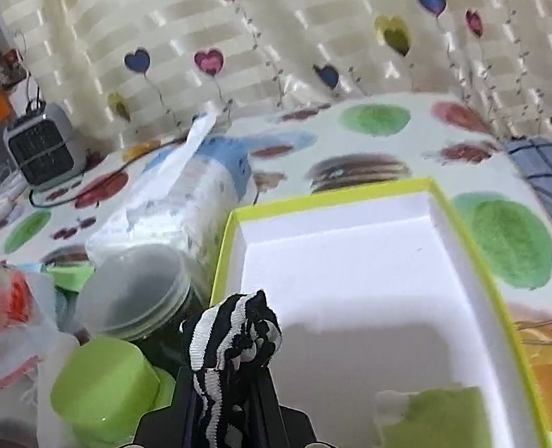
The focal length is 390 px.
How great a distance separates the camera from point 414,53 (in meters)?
0.576

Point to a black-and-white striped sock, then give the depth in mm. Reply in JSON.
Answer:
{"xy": [231, 358], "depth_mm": 101}

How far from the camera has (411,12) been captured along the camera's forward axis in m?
0.521

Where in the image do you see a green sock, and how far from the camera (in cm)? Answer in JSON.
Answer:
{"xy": [441, 427], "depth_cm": 12.1}

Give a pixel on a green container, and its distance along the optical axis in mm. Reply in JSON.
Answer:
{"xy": [103, 386], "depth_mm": 144}

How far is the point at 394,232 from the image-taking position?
27.2 cm

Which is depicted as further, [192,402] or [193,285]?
[193,285]

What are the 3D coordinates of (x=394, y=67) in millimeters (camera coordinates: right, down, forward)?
(209, -273, 606)

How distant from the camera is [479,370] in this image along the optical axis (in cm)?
17.1

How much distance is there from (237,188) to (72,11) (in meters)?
0.544

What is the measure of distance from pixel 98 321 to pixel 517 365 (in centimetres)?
21.1

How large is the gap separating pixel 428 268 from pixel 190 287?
150 mm

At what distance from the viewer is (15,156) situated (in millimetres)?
515

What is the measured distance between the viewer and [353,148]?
0.394 metres

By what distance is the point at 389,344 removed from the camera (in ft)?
0.654

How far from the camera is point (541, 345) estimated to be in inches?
6.77

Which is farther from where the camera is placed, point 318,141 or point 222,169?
point 318,141

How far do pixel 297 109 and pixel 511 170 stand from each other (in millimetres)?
309

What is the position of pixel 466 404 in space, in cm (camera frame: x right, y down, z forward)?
(7.9, 6.8, 12.9)

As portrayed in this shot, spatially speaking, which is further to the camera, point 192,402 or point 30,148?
point 30,148
